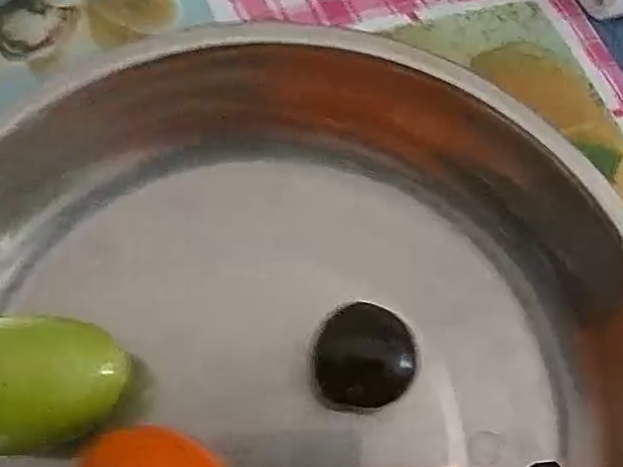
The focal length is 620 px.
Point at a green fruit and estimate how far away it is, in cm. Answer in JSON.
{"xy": [20, 383], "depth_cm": 14.2}
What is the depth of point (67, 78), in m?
0.16
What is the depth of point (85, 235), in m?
0.18
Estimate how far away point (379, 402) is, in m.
0.15
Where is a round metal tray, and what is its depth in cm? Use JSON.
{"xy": [449, 124], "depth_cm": 16.4}
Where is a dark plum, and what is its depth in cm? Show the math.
Location: (362, 356)
Opposite edges: (364, 302), (364, 413)
Apparent size = 413 − 302 = 111 px
Physical size ≈ 2.8 cm
Distance from the camera = focal length × physical size ÷ apparent size = 620 × 2.8 ÷ 111 = 15.6 cm
